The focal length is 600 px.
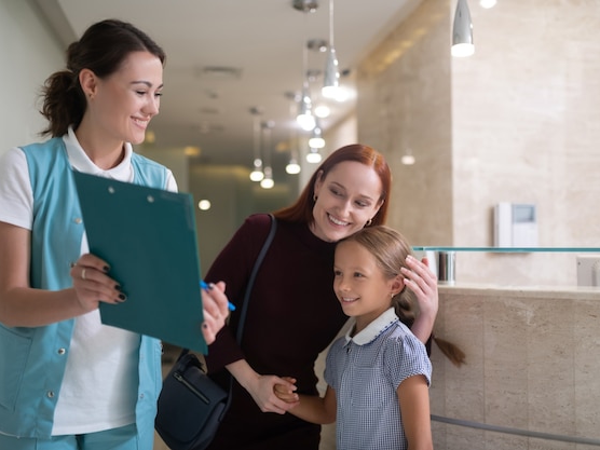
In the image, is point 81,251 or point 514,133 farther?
point 514,133

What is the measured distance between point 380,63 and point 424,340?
15.2ft

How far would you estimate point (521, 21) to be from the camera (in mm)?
4508

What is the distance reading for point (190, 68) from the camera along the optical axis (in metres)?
6.68

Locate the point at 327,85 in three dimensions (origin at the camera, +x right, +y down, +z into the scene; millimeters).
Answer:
(168, -855, 3707)

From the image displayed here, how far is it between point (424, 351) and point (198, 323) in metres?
0.76

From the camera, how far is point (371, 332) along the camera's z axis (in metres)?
1.64

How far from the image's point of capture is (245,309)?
1.75 meters

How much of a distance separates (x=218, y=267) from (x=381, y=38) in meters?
4.53

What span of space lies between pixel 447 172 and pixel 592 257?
2512 millimetres

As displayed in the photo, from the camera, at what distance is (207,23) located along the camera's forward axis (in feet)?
17.1

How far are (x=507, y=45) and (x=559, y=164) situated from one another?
0.96m

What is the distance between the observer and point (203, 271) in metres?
14.1

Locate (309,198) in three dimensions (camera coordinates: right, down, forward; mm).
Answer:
(28, -82, 1832)

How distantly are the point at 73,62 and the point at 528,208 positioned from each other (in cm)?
375

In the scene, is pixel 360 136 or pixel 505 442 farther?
pixel 360 136

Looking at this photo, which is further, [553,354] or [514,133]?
[514,133]

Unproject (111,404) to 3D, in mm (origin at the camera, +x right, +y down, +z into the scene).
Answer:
(-433, 412, 1375)

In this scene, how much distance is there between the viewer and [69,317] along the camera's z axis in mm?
1185

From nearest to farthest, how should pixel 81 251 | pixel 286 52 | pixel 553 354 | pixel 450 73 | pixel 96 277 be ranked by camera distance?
pixel 96 277 → pixel 81 251 → pixel 553 354 → pixel 450 73 → pixel 286 52

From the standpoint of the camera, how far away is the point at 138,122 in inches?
54.3

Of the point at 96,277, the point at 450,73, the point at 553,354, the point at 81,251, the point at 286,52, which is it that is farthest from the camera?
the point at 286,52

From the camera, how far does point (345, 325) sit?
194cm
